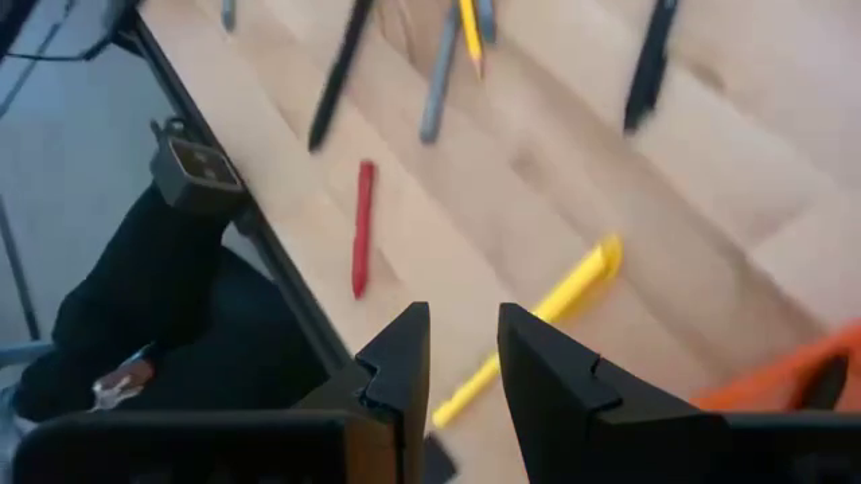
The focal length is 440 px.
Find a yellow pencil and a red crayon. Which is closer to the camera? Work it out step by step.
Yellow pencil: pixel (596, 269), depth ~ 21.1 cm
Red crayon: pixel (366, 170), depth ~ 28.1 cm
Compare the depths: 21.1 < 28.1
Closer to the camera: yellow pencil
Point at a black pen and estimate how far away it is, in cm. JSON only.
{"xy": [653, 54], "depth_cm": 21.6}
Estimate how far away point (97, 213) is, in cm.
177.0
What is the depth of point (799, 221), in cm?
18.5
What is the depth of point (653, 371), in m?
0.20
